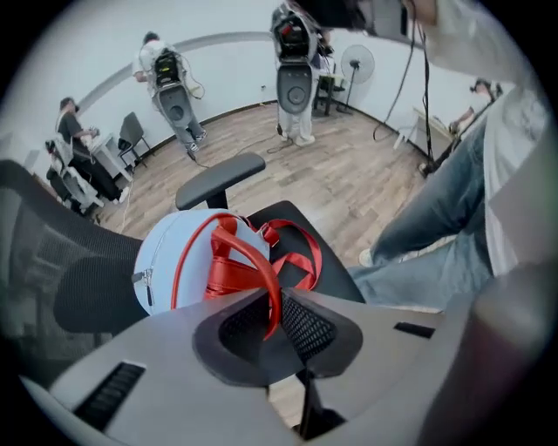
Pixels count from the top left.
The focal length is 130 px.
<question>Find the depth of the spot at (292, 270).</question>
<answer>0.38 metres</answer>
<question>From the camera's point of view, which is nearer: the spot at (335, 122) or the spot at (338, 219)?</question>
<answer>The spot at (338, 219)</answer>
<question>Guess how far the spot at (331, 125) is from the lens.</question>
<answer>1.73 metres</answer>
<question>For this image, determine the depth of the spot at (215, 150).</question>
<answer>1.46 metres</answer>
<question>Tell me the distance from the camera to the spot at (309, 162).</question>
<answer>1.28 metres</answer>
<question>Find the depth of the spot at (378, 226).</question>
<answer>0.94 metres</answer>
<question>The spot at (338, 219) from the spot at (331, 125), distance?</question>
<answer>1.74 metres</answer>
